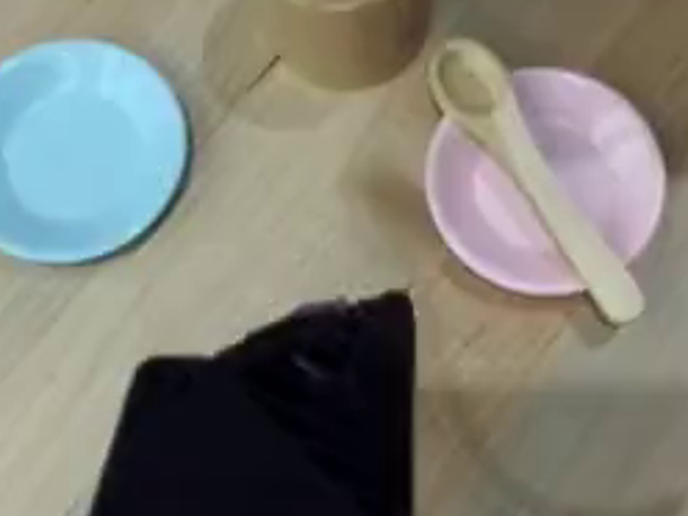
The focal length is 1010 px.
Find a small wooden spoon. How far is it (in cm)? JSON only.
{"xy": [470, 76], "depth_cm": 33.9}
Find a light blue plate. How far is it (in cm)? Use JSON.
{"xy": [70, 134], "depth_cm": 34.5}
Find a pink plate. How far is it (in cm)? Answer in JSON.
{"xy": [586, 129], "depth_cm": 34.3}
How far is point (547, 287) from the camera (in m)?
0.324
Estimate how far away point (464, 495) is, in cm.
31.8
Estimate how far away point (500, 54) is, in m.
0.358
